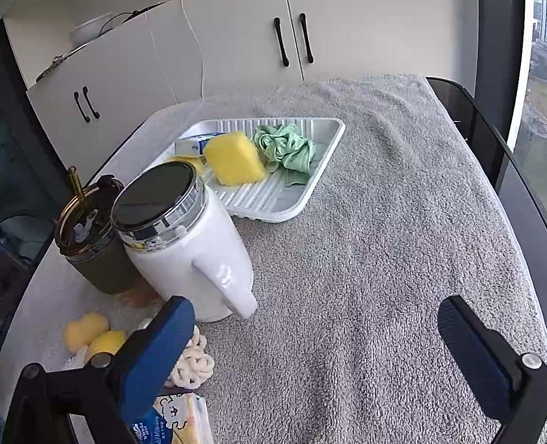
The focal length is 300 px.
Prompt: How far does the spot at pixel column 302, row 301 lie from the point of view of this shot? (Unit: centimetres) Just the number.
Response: 24.5

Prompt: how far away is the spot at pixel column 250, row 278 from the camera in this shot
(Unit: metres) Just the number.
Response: 0.261

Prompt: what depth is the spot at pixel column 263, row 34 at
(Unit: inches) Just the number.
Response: 24.3

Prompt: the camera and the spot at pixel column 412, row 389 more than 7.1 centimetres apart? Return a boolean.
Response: True

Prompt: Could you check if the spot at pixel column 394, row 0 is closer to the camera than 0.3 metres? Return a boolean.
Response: False

